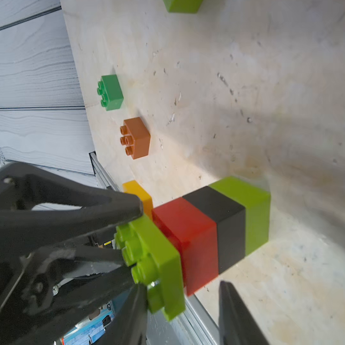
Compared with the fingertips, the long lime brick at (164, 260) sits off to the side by 0.3 inches left.
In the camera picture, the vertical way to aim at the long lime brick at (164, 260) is up.
